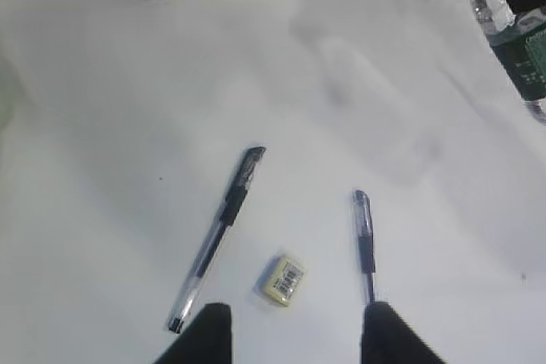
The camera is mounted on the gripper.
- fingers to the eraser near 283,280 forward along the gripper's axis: 9 inches
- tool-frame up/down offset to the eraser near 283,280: 4 inches down
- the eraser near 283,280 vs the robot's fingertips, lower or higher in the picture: higher
